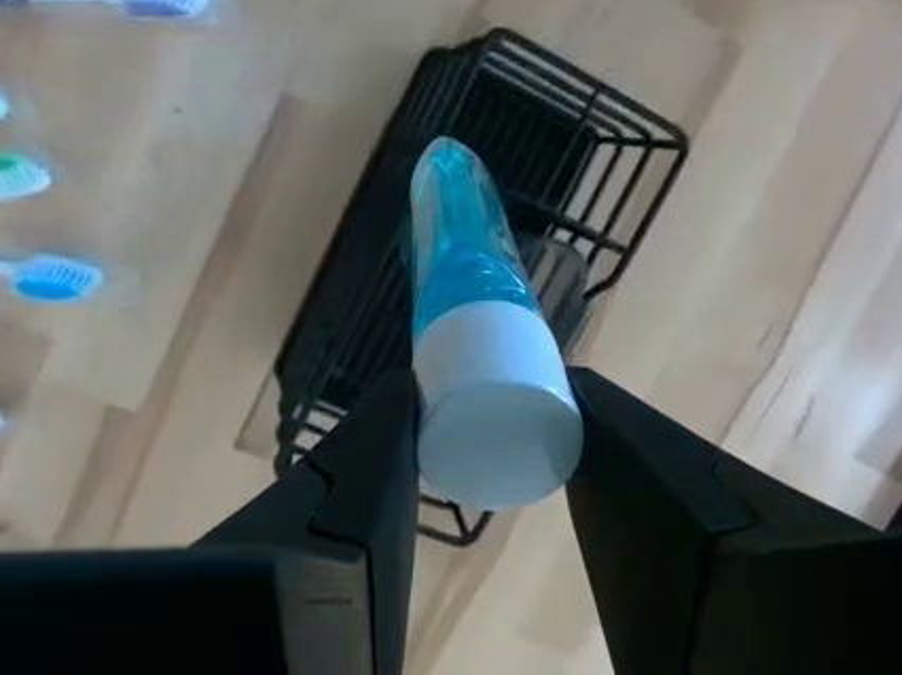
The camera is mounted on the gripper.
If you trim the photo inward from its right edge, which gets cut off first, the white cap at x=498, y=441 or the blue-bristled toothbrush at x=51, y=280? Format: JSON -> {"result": "the white cap"}
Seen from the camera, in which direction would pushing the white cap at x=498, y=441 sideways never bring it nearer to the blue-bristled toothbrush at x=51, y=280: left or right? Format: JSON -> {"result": "right"}
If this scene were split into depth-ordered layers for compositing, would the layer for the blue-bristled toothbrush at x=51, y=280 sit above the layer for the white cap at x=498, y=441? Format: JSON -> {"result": "no"}
